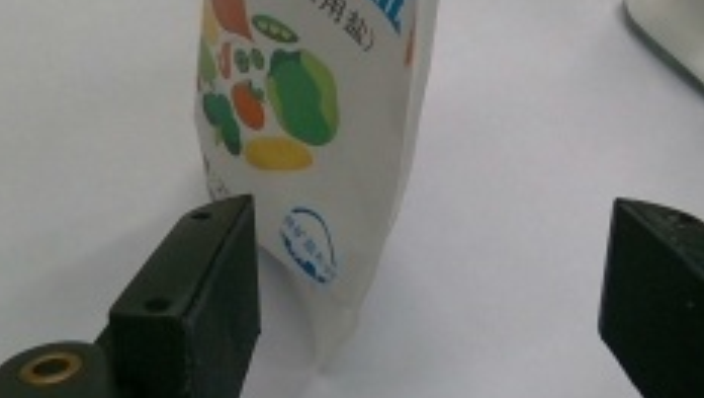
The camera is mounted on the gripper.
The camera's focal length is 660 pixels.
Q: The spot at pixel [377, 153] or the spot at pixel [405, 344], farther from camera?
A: The spot at pixel [405, 344].
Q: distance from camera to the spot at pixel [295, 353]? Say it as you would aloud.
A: Seventeen centimetres.
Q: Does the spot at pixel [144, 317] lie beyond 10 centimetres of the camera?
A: No.
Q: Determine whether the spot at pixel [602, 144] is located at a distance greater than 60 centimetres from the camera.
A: No.
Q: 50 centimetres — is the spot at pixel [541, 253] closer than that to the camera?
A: Yes.
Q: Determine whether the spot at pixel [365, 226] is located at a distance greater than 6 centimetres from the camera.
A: Yes.
